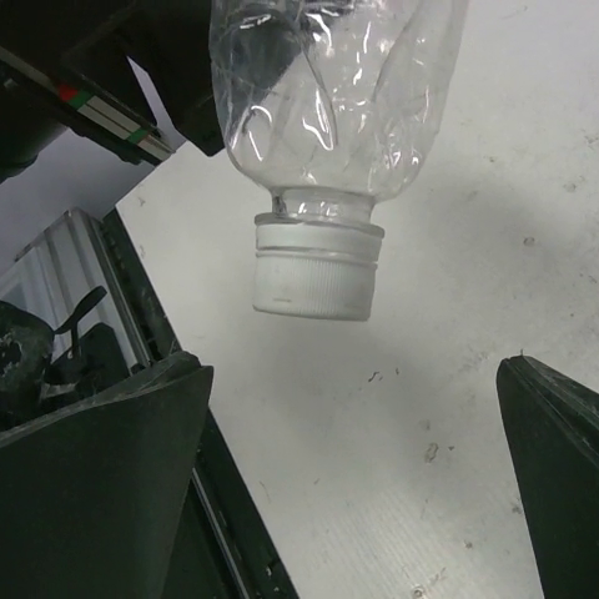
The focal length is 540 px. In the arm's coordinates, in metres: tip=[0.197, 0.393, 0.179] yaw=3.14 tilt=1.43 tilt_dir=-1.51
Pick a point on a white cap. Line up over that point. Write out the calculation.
White cap: pixel (317, 256)
Going straight down, the gripper lands at: (493, 489)
Error right in the image ≈ 0.005 m, after correcting for the viewing angle (in raw pixels, the point is left of the landing spot)
Error up in the image ≈ 0.015 m
Image right, in the arm's axes = (cos(yaw), sin(yaw)) = (cos(3.14), sin(3.14)) = (-1.000, 0.002)
Image up, in the arm's axes = (-sin(yaw), cos(yaw)) = (-0.002, -1.000)
Move = error right × image right + error up × image up = 0.005 × (-1.000, 0.002) + 0.015 × (-0.002, -1.000) = (-0.005, -0.015) m
Target = tip + move = (0.197, 0.393) + (-0.005, -0.015) = (0.192, 0.378) m
Length of the move = √((-0.005)² + (-0.015)²) = 0.016 m
Lined up already (within 0.02 m)? 0.016 < 0.02, so yes
